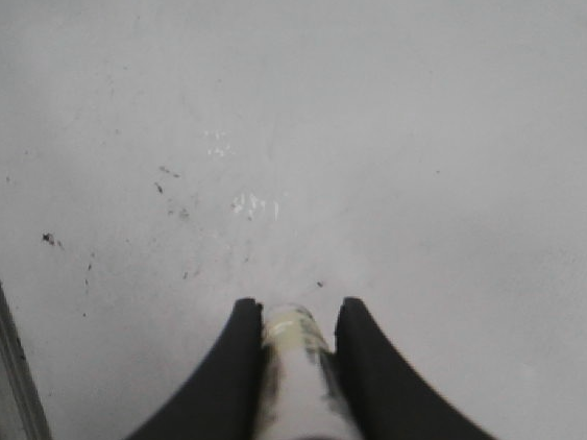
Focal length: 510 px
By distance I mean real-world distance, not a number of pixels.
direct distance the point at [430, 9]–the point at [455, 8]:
10 millimetres
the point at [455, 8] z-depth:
201 millimetres
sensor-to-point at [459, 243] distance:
176 millimetres
